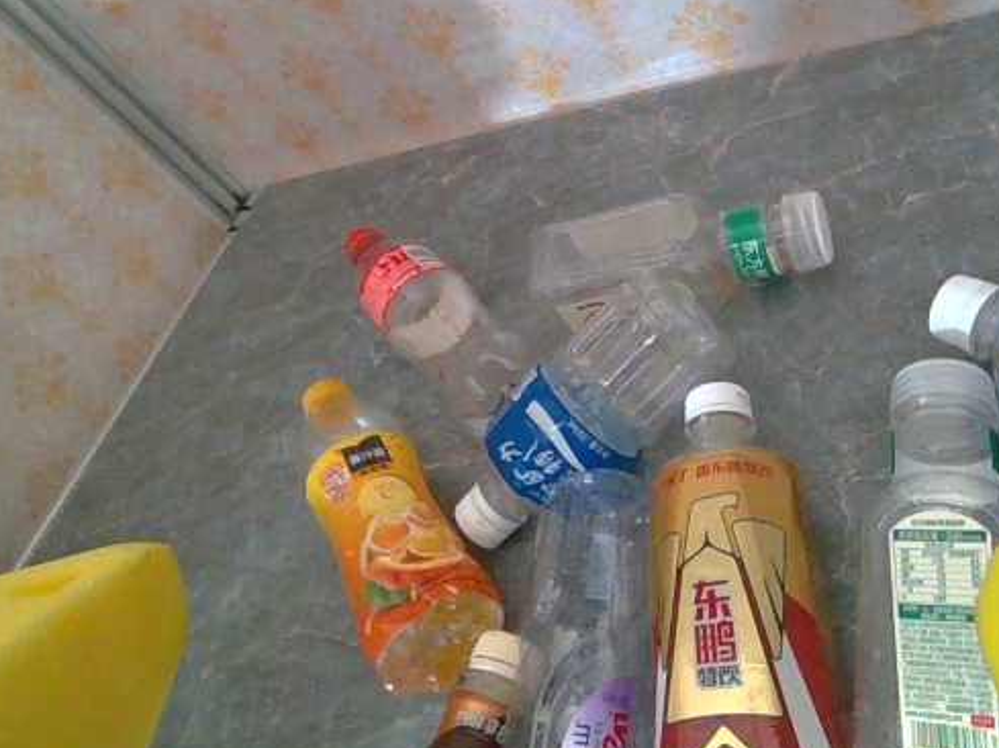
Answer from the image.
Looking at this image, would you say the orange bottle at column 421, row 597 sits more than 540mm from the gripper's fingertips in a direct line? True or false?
False.
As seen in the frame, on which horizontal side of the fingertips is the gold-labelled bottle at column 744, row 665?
Right.
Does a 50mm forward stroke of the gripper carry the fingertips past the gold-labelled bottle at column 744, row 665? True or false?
False.
